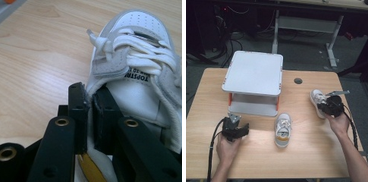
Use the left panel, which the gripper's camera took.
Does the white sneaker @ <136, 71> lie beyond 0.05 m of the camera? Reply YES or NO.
YES
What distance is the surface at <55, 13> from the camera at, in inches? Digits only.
9.5
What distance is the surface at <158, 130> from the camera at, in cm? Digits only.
9.5
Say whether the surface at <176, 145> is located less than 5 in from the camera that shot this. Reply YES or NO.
YES
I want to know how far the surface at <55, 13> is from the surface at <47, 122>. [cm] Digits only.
16.6
